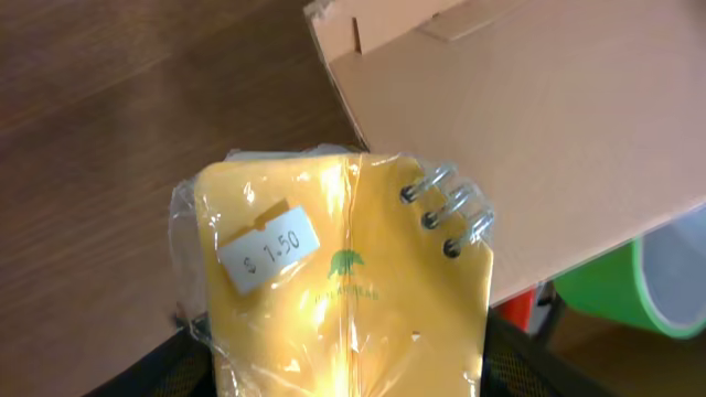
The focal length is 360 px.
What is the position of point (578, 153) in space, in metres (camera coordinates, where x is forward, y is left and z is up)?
(0.158, -0.100, 0.020)

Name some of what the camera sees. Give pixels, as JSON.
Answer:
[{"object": "yellow spiral notepad", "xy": [343, 288]}]

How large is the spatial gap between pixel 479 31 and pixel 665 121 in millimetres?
91

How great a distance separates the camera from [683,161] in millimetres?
155

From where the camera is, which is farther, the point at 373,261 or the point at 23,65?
the point at 23,65

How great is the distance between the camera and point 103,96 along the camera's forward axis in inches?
8.83

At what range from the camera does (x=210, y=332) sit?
71 millimetres

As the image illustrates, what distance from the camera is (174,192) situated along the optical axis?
0.770 ft

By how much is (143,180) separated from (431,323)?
0.735 ft

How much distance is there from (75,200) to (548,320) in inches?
13.28

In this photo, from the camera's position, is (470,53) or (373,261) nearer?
(373,261)

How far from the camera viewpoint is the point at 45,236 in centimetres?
23.8

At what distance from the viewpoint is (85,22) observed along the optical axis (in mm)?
215

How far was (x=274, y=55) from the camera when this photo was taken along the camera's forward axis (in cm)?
22.6

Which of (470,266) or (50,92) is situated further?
(50,92)

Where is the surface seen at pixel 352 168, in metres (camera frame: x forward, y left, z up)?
(0.085, 0.000, 0.007)

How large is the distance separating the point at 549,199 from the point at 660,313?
109 mm

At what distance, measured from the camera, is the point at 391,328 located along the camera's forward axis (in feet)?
0.272
